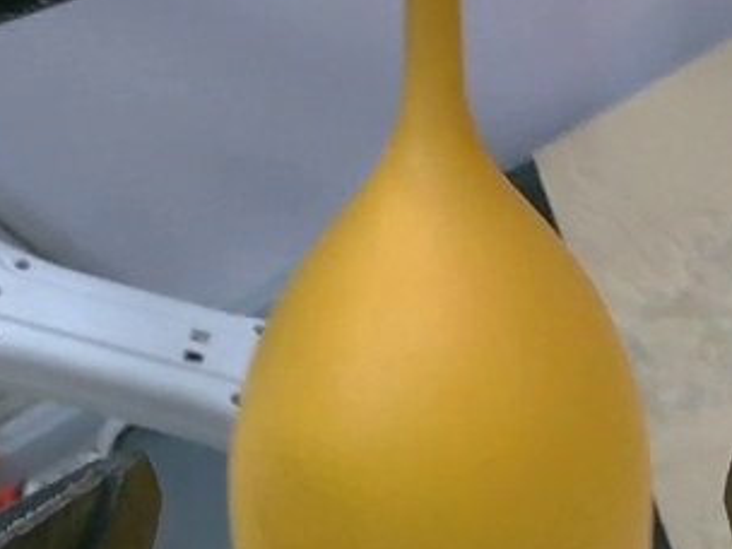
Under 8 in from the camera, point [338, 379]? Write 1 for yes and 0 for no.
1
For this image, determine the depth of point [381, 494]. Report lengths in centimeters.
15.5 cm
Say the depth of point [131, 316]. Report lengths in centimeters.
46.5 cm
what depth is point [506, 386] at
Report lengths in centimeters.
15.4 cm
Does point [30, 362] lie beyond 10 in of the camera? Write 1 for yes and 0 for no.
1
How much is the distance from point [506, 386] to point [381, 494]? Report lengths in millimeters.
24 mm
